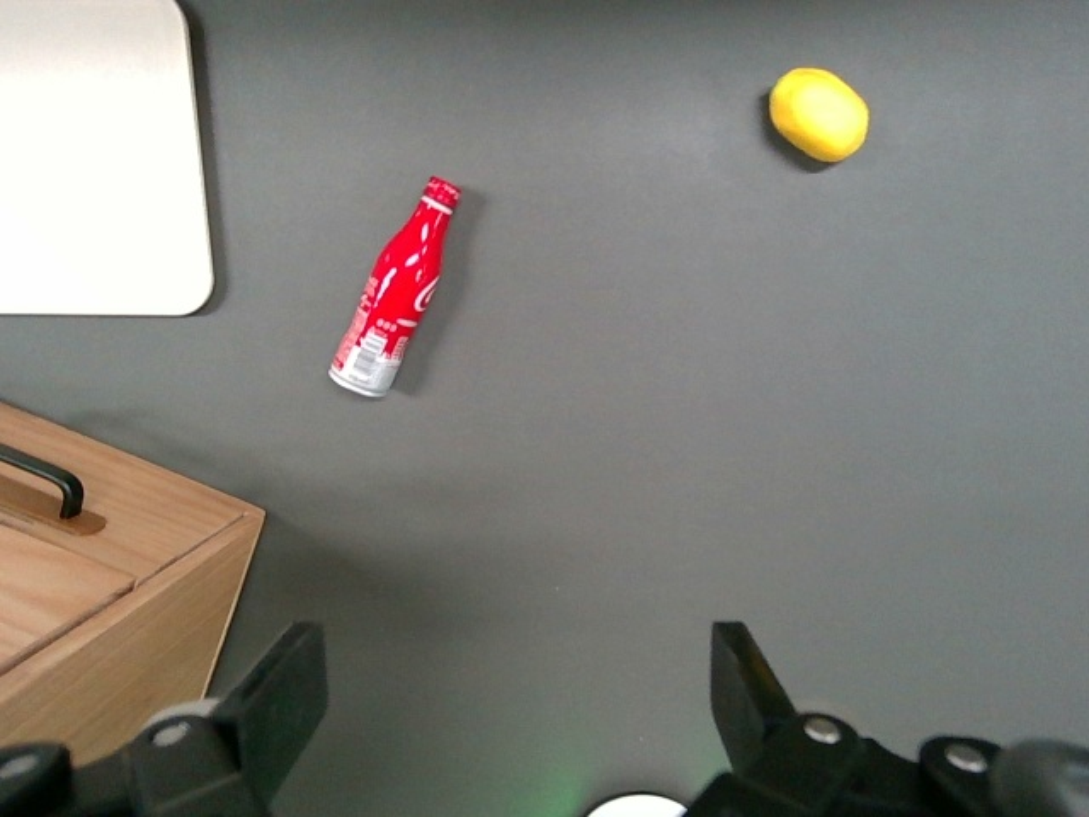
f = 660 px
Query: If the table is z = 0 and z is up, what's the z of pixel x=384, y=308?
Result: About 0.040 m.
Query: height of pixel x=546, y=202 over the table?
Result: About 0.000 m.
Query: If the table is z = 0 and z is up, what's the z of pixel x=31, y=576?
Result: About 0.250 m.
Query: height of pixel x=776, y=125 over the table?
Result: About 0.015 m.
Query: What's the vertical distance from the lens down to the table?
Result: About 0.585 m.
